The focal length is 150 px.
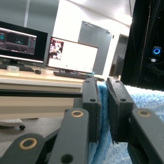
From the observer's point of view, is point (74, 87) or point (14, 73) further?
point (74, 87)

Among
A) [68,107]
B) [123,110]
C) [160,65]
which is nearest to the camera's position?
[123,110]

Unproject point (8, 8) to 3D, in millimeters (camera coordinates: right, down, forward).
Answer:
(-804, -805, 1634)

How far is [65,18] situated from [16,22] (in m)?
3.000

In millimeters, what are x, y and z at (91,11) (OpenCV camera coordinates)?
(322, -2290, 4783)

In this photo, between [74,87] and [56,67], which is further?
[56,67]

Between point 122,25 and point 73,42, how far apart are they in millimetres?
4412

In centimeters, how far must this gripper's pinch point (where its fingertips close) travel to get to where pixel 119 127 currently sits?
4.7

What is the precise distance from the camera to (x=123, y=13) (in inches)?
190.38

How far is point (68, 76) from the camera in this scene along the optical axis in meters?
1.706

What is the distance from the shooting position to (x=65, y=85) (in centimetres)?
149.7

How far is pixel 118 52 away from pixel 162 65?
179.01 inches

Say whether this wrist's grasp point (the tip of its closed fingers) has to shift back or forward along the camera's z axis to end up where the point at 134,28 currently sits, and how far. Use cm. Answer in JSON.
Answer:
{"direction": "forward", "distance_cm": 125.5}

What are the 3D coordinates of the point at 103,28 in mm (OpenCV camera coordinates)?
(757, -1882, 5182)

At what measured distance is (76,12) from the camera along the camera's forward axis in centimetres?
454.6

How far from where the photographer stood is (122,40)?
576.0cm

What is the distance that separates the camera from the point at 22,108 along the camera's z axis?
1.392 metres

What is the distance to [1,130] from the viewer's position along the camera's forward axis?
5.526 ft

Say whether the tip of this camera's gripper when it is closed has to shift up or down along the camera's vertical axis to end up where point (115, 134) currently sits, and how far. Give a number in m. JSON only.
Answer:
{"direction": "down", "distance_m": 0.018}

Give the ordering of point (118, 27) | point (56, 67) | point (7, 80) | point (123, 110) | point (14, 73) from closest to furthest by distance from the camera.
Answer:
point (123, 110) → point (7, 80) → point (14, 73) → point (56, 67) → point (118, 27)

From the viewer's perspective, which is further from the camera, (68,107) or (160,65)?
(68,107)

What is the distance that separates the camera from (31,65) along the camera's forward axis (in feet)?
5.800

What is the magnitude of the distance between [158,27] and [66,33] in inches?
137.47

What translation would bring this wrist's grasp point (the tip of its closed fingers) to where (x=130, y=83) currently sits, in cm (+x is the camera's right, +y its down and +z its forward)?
(50.0, 1.1, 143.0)

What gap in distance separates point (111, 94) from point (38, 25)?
1941mm

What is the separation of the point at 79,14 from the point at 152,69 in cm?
379.9

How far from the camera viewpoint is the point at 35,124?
6.458 ft
